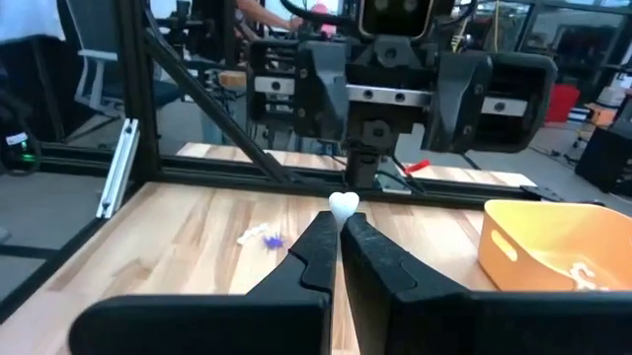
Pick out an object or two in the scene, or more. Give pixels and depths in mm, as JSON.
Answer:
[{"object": "white trinket", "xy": [344, 205], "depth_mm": 104}]

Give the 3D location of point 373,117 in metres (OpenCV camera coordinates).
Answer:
(0.040, -0.038, 0.213)

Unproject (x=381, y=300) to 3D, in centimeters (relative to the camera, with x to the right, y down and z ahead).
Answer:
(1.4, 2.6, 6.6)

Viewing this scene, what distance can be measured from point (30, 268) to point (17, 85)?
2.60 meters

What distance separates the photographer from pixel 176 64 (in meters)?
0.46

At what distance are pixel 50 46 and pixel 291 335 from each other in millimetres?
3226

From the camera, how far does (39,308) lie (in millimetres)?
301

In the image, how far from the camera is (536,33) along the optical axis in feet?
14.55

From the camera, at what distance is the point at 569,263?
1.439 feet

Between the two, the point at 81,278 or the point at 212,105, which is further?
the point at 212,105

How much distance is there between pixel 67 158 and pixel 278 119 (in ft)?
1.77

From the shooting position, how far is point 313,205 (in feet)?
1.72

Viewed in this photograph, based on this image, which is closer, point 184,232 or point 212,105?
point 184,232

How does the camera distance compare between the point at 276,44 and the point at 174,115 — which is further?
the point at 174,115

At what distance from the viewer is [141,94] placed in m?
0.47

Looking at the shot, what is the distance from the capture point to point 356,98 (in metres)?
0.20

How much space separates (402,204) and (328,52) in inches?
16.57

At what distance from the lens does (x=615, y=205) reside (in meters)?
2.55
